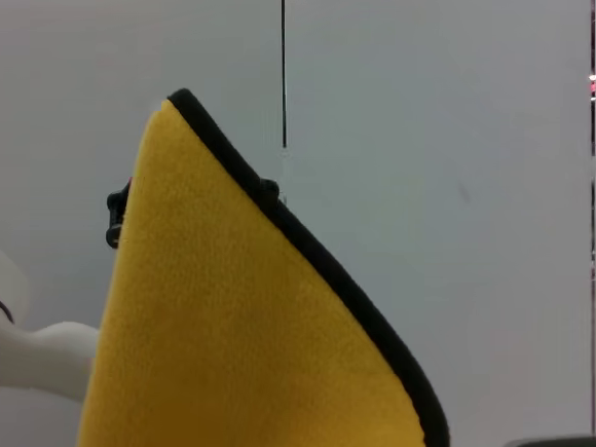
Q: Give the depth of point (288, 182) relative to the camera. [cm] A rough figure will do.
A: 81 centimeters
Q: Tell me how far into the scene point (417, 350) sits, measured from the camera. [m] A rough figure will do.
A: 0.84 meters
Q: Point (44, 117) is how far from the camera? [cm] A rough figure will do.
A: 79 centimeters
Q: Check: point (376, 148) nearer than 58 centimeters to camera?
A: no
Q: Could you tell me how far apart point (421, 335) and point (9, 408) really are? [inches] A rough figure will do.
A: 21 inches
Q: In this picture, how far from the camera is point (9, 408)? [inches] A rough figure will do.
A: 32 inches
